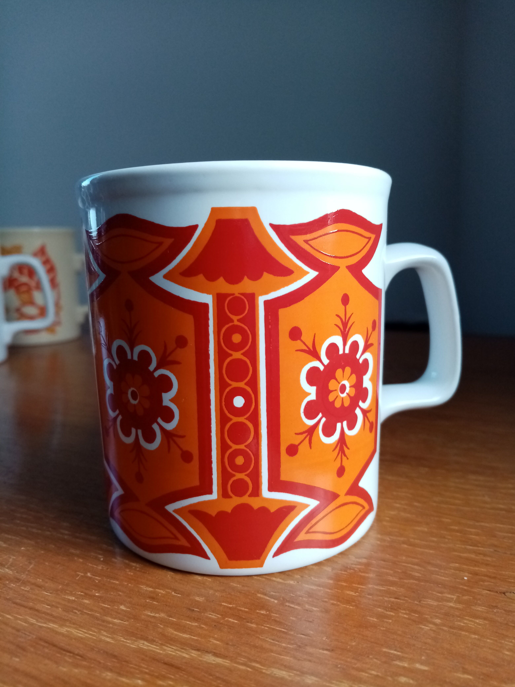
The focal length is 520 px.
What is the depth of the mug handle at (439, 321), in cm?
14.9
